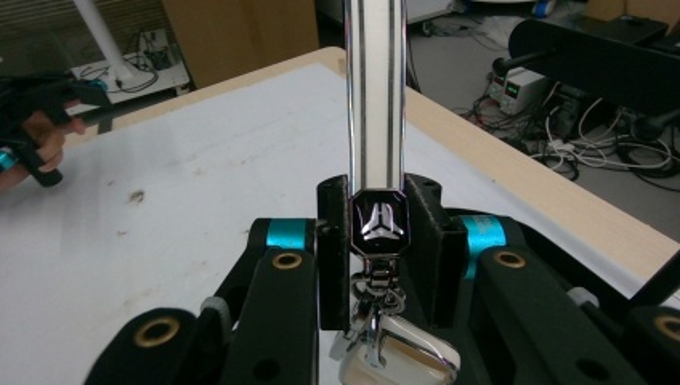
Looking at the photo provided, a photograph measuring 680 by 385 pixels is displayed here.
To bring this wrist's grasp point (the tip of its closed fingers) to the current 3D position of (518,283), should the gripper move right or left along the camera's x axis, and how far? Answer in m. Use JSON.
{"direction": "right", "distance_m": 0.023}

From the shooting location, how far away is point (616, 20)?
4.371ft

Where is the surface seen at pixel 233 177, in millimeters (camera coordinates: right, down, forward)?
(-126, -17, 413)

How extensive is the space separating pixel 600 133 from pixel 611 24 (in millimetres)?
436

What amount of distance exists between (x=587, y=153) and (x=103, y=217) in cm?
165.8

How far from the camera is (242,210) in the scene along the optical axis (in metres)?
0.372

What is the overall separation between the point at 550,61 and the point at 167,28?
2.600m

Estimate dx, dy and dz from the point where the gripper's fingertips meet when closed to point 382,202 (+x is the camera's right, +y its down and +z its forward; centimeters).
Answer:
(0.3, -0.3, -1.4)

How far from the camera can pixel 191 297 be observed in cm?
30.1

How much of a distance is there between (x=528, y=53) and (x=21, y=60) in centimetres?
286.2

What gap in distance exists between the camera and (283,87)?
56.5cm

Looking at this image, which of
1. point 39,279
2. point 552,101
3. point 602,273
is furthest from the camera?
point 552,101

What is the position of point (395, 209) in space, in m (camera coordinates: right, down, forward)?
(0.016, 0.005, 0.098)

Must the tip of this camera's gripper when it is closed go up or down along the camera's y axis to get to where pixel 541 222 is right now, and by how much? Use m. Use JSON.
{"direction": "down", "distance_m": 0.022}

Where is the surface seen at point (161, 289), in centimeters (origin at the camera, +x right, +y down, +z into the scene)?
(-15.9, 8.7, 31.0)

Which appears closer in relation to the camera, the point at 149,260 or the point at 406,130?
the point at 149,260

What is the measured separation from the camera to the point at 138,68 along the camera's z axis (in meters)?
2.062

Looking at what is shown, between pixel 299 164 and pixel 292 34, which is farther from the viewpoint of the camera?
pixel 292 34

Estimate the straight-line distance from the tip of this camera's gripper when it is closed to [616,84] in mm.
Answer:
140

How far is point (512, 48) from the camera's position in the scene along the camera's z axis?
0.196m

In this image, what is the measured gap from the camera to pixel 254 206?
376mm

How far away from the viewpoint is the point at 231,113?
52.1 cm

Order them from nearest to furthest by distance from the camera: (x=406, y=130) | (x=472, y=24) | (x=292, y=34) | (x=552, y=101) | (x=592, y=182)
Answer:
(x=406, y=130)
(x=592, y=182)
(x=552, y=101)
(x=292, y=34)
(x=472, y=24)

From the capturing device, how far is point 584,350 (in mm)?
47

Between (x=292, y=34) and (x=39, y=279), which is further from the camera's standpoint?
(x=292, y=34)

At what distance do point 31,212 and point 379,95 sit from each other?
0.481 meters

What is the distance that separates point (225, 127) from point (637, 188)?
58.58 inches
